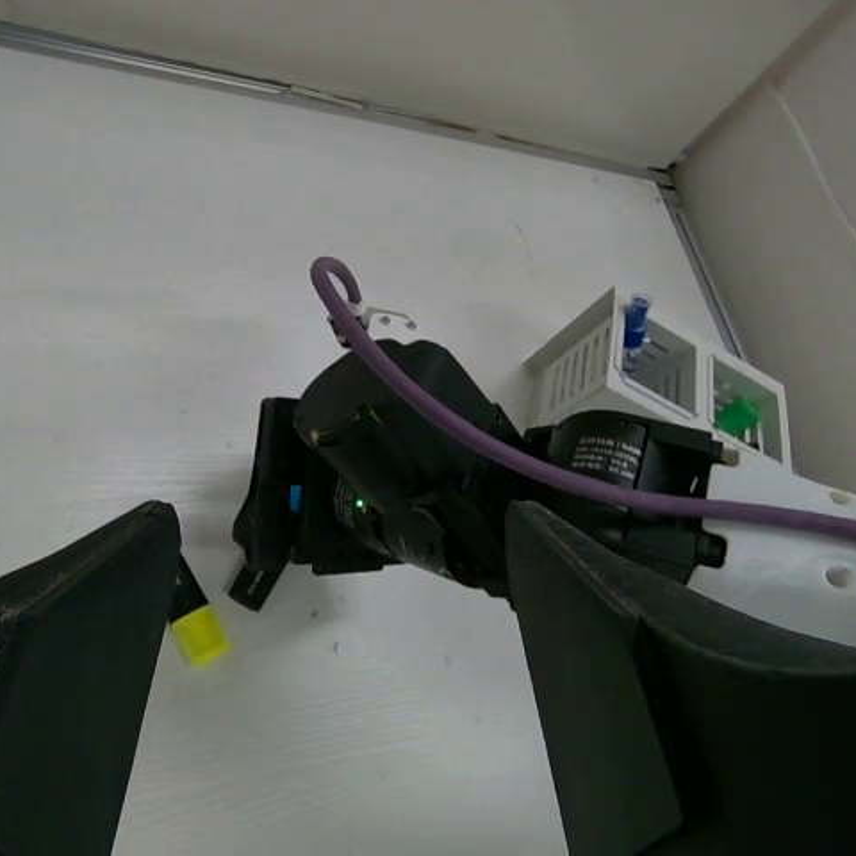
I need to line up with the yellow cap near x=202, y=635. How far sideways (inches)? Number only. Use signs: + is right.
Answer: -3.8
how far ahead of the gripper tips is the yellow cap near x=202, y=635 along its axis
[inches] Number only.
Answer: 3.8
